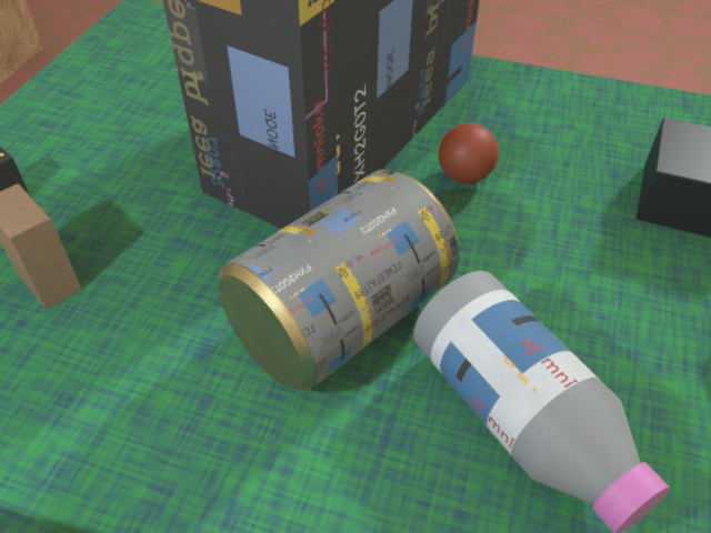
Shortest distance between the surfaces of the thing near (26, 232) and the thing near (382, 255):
3.7 inches
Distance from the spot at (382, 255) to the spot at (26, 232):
7.3 inches
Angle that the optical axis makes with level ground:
47°
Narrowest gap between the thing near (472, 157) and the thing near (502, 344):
4.2 inches
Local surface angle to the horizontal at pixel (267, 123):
90°
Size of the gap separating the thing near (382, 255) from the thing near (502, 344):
0.4 inches
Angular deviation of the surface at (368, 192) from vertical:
76°
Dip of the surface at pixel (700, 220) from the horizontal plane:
90°
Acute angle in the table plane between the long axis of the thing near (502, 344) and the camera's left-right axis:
58°
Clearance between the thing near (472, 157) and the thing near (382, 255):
2.8 inches
